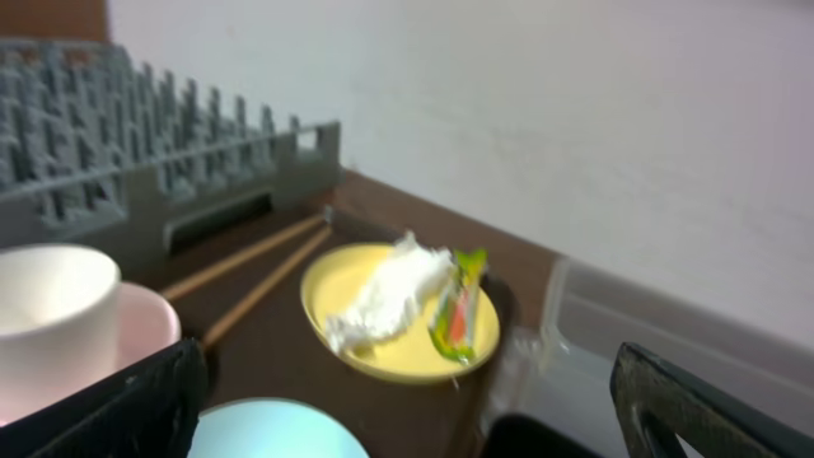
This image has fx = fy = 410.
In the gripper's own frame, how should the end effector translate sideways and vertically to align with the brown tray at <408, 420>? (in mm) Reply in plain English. To center the brown tray at <408, 420> on the tool axis, the gripper moves 3mm right and 178mm down.
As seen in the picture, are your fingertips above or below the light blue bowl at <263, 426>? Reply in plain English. The fingertips appear above the light blue bowl at <263, 426> in the picture.
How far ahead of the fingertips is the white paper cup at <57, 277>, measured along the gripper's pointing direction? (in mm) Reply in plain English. Ignoring sideways offset, the white paper cup at <57, 277> is ahead of the fingertips along the approach axis by 135mm.
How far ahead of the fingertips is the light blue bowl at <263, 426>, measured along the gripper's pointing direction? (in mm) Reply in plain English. Ignoring sideways offset, the light blue bowl at <263, 426> is ahead of the fingertips along the approach axis by 90mm.
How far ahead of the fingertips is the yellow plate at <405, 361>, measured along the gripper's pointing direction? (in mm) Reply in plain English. Ignoring sideways offset, the yellow plate at <405, 361> is ahead of the fingertips along the approach axis by 192mm.
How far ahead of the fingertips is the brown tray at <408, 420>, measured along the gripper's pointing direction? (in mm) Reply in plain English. Ignoring sideways offset, the brown tray at <408, 420> is ahead of the fingertips along the approach axis by 139mm.
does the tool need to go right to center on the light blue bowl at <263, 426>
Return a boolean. False
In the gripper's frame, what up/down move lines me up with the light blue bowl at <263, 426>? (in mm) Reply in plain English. The gripper's vertical error to the light blue bowl at <263, 426>, expressed in its own frame, is 126mm down.
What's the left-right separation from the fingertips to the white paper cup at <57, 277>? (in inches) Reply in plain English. The horizontal offset in the image from the tool tip to the white paper cup at <57, 277> is 8in left.
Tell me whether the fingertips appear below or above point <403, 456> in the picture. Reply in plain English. The fingertips appear above point <403, 456> in the picture.
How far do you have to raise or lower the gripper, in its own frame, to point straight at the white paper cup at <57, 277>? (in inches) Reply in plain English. The gripper's vertical error to the white paper cup at <57, 277>, expressed in its own frame, is 2in down.
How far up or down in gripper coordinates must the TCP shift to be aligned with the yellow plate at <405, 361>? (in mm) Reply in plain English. In the end effector's frame, the vertical correction needed to align with the yellow plate at <405, 361> is 172mm down.
